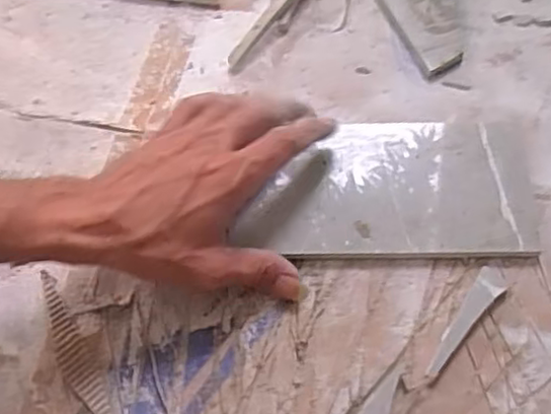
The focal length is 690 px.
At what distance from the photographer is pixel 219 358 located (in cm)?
42.4

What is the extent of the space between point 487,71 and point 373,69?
3.37 inches

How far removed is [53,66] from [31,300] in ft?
0.654

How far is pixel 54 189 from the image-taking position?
0.389 meters

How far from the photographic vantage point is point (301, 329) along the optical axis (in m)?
0.432

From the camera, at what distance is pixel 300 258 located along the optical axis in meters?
0.449

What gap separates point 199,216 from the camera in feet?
1.303

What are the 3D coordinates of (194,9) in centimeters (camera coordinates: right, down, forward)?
(-6.8, -16.5, 58.1)

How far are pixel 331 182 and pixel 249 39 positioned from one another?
0.145 meters

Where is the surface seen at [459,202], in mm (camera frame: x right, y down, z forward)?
(121, -3, 460)

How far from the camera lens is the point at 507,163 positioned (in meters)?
0.478

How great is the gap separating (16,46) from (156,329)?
0.909 ft

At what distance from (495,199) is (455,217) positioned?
31 millimetres

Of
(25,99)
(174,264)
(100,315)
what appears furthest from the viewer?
(25,99)

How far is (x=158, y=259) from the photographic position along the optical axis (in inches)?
15.46

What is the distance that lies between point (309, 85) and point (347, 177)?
9.1cm

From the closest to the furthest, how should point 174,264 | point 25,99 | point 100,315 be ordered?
1. point 174,264
2. point 100,315
3. point 25,99

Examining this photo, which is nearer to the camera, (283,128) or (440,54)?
(283,128)

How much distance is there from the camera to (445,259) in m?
0.449

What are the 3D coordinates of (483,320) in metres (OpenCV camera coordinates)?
(0.128, 0.070, 0.428)

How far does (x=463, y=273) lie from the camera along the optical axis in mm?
447

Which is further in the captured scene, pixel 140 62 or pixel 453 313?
pixel 140 62

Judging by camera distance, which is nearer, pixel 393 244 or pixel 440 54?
pixel 393 244
